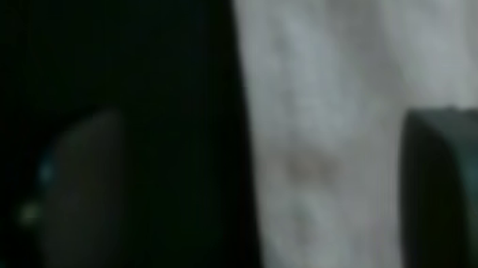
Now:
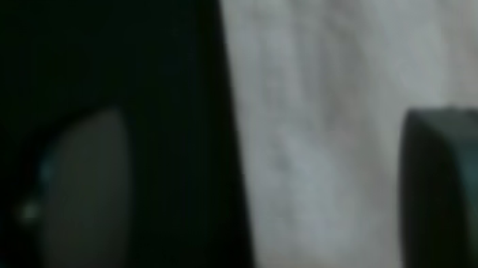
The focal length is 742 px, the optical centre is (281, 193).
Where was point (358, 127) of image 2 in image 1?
[362, 7]
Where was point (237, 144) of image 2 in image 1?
[234, 25]
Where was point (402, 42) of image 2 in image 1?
out of view
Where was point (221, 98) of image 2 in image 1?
out of view
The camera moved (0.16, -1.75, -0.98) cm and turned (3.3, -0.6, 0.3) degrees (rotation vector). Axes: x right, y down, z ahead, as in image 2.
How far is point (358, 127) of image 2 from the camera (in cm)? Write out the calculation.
Same point in image 1: (362, 7)
Lens distortion: small
Corrected for the turn = (362, 7) rotated by (-3.3, 0.6, -0.3) degrees = (368, 51)
Shift in y = 51 - 127 = -76 px
Pixels from centre = 51 - 193 = -142 px
Depth = (focal length * move down - pixels from centre * move ahead) / shift = (742 * (-1.75) - (-142) * (-0.98)) / (-76) = (-1298.5 - 139.16) / (-76) = -1437.66 / (-76) = 18.9 cm
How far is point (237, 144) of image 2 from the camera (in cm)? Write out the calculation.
Same point in image 1: (234, 25)
Lens distortion: small
Corrected for the turn = (234, 25) rotated by (-3.3, 0.6, -0.3) degrees = (242, 70)
Shift in y = 70 - 144 = -74 px
Pixels from centre = 70 - 193 = -123 px
Depth = (focal length * move down - pixels from centre * move ahead) / shift = (742 * (-1.75) - (-123) * (-0.98)) / (-74) = (-1298.5 - 120.54) / (-74) = -1419.04 / (-74) = 19.2 cm
